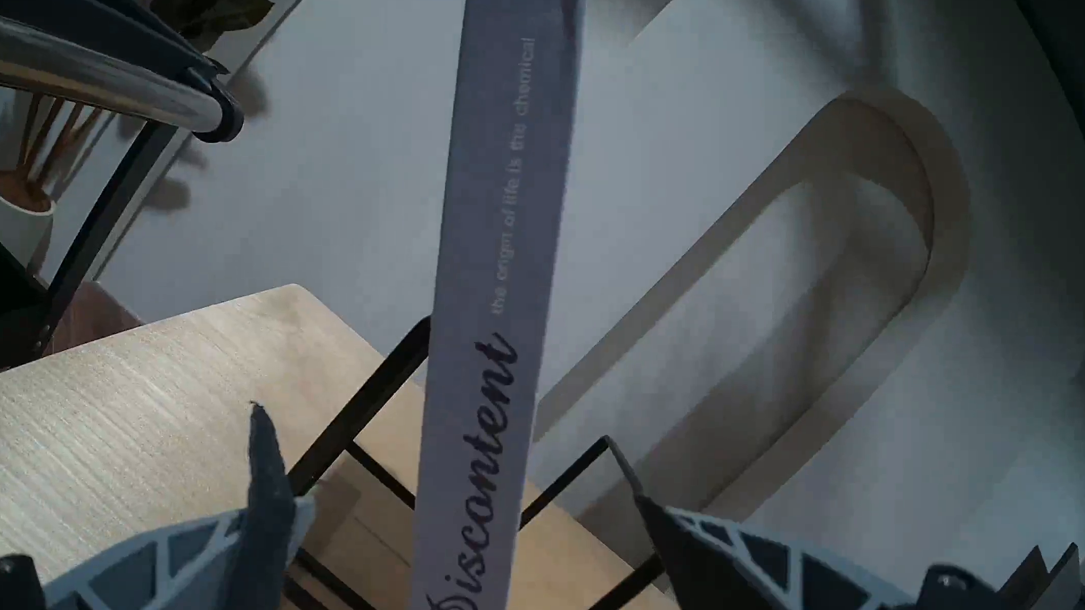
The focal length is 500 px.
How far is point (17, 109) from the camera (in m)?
1.181
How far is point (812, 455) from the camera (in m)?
1.489
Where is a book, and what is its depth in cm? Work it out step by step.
Position in the image: (497, 314)
Edges: (431, 313), (547, 327)
Apparent span = √((547 - 431)² + (327 - 313)²) = 117 px
Actual span ≈ 2.9 cm
Depth = focal length · actual span / apparent span = 500 · 2.9 / 117 = 12.4 cm
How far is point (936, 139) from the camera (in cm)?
129.1
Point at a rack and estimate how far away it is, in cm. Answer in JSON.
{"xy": [378, 391], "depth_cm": 16.1}
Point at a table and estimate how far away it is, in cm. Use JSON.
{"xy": [43, 429], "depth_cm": 17.5}
